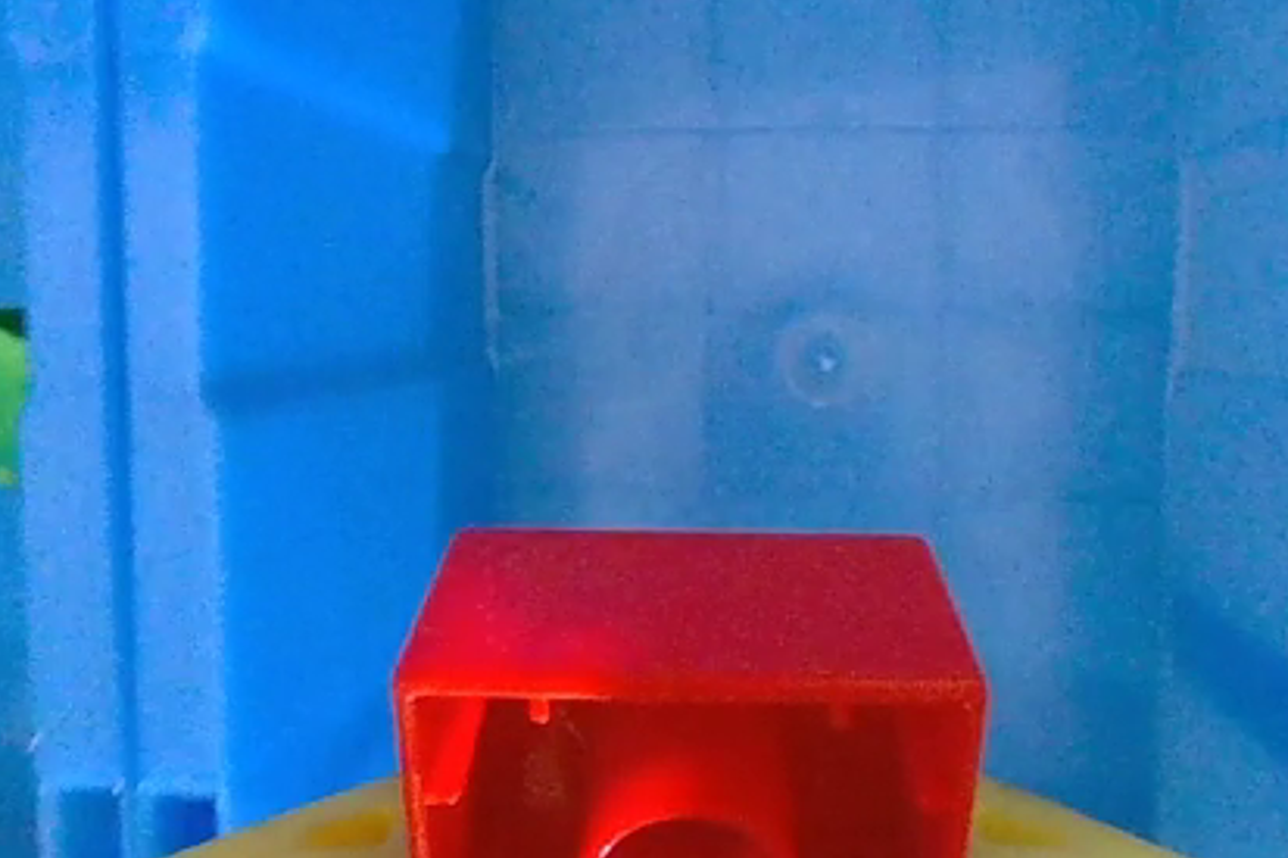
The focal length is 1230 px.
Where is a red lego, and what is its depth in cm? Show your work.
Pixel: (690, 753)
Edges: (413, 837), (965, 837)
Apparent size = 965 - 413 = 552 px
Actual size: about 2.9 cm
Depth = focal length * actual size / apparent size = 1230 * 2.9 / 552 = 6.5 cm
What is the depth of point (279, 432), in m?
0.144
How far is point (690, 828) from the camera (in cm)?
6.9
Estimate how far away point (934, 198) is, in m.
0.221
